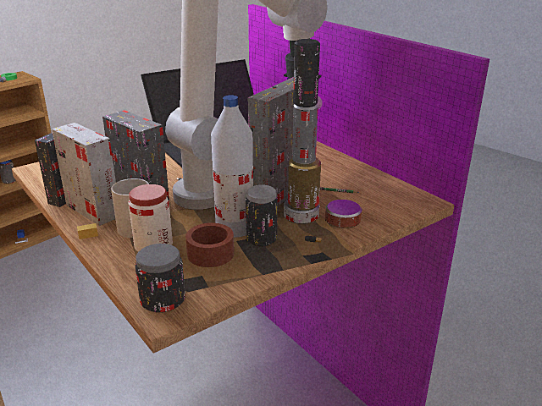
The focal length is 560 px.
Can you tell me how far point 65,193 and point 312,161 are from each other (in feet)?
1.992

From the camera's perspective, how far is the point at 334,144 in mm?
1709

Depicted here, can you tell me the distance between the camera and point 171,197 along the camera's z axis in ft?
4.705

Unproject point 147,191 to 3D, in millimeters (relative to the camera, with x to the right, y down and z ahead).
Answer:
(-256, -24, 1170)

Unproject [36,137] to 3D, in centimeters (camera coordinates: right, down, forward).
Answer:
(-117.7, -33.0, 282.9)

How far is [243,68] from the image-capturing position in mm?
1854

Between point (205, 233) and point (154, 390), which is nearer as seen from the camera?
point (205, 233)

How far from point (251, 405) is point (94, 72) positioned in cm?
251.4

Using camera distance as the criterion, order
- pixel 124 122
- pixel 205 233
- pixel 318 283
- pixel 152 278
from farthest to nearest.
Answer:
1. pixel 318 283
2. pixel 124 122
3. pixel 205 233
4. pixel 152 278

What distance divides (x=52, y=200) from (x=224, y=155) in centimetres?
50.3

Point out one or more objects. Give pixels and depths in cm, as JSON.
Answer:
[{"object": "jar", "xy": [150, 216], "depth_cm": 115.0}]

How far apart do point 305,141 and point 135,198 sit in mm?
382

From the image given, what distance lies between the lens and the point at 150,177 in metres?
1.343

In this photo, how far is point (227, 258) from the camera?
3.846ft

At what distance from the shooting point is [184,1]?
47.40 inches

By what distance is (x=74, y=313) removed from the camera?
2399mm

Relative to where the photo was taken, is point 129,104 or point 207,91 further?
point 129,104

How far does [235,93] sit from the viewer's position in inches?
72.26
